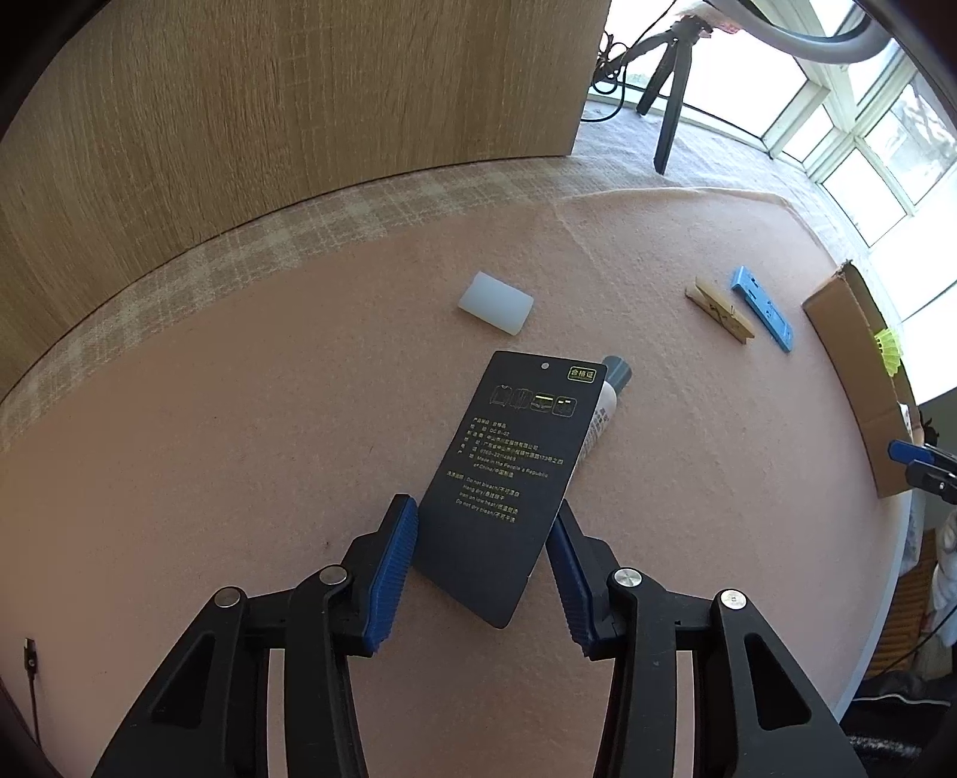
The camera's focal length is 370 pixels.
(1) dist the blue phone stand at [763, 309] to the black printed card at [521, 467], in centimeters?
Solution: 25.7 cm
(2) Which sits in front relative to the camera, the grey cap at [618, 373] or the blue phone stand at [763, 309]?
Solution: the grey cap
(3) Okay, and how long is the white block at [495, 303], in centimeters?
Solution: 2.9 cm
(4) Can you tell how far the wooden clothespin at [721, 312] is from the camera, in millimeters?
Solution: 199 mm
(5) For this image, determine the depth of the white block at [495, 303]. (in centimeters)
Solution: 15.3 cm
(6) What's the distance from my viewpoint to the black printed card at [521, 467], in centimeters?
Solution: 11.9 cm
